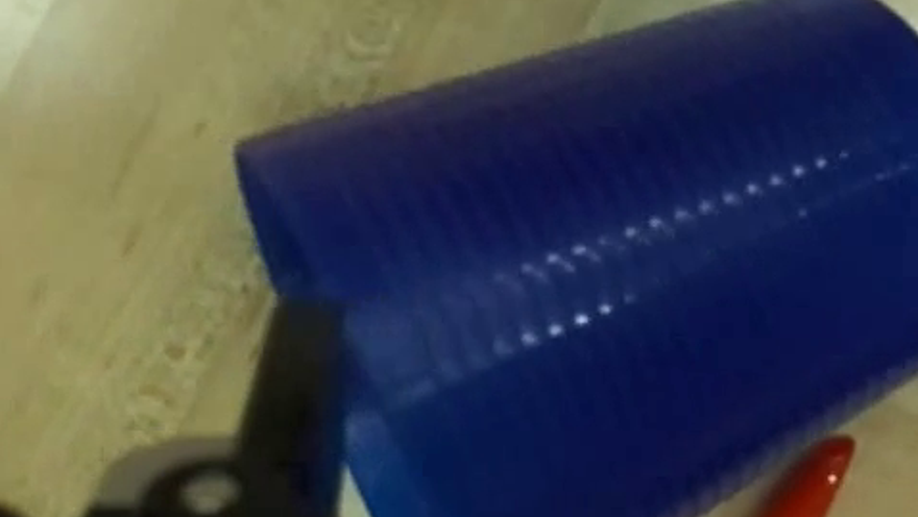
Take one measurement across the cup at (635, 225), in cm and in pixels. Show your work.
Physical size: about 6.5 cm
Edge pixels: (585, 43), (714, 506)
Size in pixels = sqrt((714 - 585)^2 + (506 - 43)^2) = 481 px
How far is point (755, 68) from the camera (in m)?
0.194
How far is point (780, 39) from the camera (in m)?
0.200
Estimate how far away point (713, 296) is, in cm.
17.6
